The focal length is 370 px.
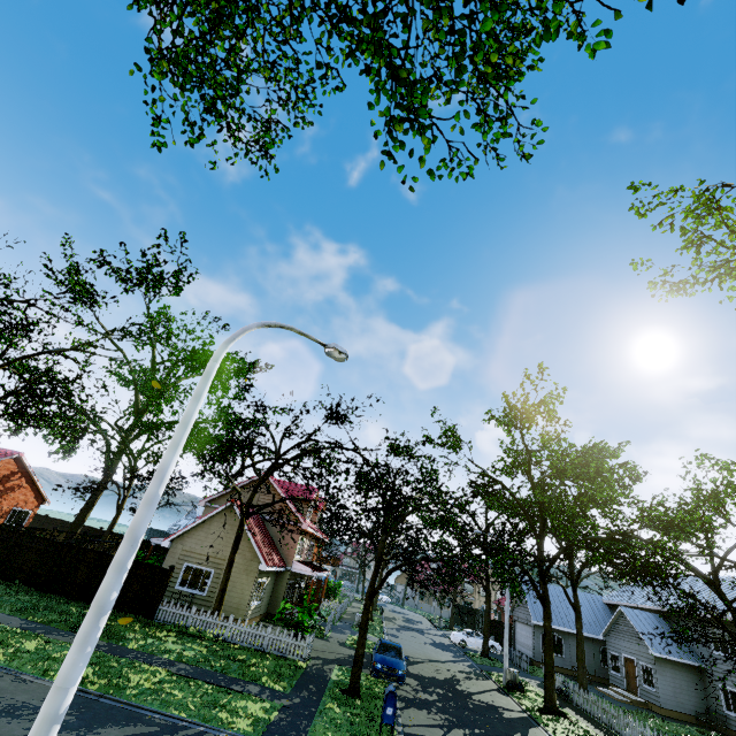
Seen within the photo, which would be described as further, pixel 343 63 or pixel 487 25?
pixel 343 63

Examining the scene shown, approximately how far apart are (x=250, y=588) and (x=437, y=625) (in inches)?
1474

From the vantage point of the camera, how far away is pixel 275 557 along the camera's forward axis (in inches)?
1001

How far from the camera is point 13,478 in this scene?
3100 centimetres

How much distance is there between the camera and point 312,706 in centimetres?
1315

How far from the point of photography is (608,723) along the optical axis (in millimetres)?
18734

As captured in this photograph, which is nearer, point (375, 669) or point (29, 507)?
point (375, 669)

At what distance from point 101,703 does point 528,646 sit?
36060 mm

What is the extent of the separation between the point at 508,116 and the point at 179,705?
65.3ft

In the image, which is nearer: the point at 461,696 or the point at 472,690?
the point at 461,696

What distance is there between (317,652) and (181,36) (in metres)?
27.8

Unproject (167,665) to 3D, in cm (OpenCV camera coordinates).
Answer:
(-745, 1104, 1366)

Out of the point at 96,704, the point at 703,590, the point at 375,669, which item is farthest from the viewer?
the point at 703,590

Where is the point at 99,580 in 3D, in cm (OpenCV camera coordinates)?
(-1400, 1106, 1919)

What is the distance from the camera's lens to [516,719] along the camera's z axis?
1728cm

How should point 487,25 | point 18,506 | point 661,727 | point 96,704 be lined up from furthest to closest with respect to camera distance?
point 18,506
point 661,727
point 96,704
point 487,25

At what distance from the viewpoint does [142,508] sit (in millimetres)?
5070

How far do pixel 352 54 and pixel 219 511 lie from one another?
2490 cm

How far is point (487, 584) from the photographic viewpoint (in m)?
33.8

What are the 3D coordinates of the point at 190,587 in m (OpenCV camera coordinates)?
(-11.02, 13.59, 22.83)

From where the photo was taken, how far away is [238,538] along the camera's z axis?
826 inches

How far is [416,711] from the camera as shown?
15.3 meters

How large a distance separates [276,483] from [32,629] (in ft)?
54.9
